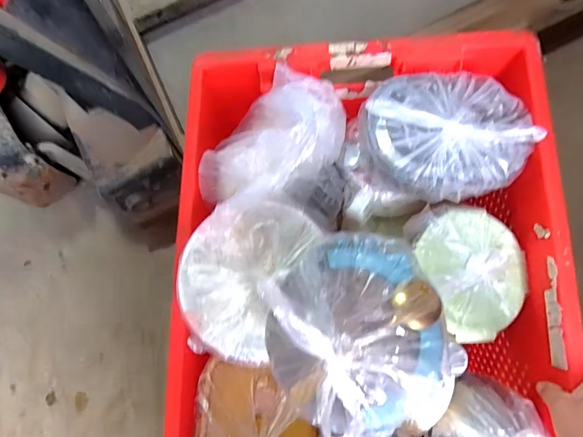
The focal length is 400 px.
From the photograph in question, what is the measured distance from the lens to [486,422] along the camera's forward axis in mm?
406

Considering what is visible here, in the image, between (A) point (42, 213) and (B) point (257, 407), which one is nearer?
(B) point (257, 407)

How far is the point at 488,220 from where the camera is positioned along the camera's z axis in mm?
465

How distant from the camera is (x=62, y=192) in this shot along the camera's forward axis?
867 millimetres

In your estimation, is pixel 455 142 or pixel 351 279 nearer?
pixel 351 279

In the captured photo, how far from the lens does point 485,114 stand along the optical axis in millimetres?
444

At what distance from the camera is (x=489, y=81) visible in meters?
0.45

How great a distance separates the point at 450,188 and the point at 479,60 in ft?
0.61

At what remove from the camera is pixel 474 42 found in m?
0.48

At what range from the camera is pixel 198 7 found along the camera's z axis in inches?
41.36

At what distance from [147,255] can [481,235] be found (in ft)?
2.20

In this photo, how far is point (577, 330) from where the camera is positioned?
0.40 meters

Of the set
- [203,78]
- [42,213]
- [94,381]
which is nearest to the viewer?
[203,78]

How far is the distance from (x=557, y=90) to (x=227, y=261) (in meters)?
0.87

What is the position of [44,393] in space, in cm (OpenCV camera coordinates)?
(-48.1, 34.1, 77.3)

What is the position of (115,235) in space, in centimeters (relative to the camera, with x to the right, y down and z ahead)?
(-39.2, 3.9, 88.6)

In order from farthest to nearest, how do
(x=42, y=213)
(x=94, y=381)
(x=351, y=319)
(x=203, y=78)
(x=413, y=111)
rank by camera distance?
1. (x=42, y=213)
2. (x=94, y=381)
3. (x=203, y=78)
4. (x=413, y=111)
5. (x=351, y=319)

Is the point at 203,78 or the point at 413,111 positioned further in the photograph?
the point at 203,78

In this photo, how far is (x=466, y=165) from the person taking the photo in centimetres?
43.0

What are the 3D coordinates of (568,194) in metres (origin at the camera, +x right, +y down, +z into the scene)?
(0.572, -0.049, 0.820)

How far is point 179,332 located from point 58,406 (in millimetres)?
503

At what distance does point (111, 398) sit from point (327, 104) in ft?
2.25

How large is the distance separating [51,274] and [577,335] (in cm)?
94.0
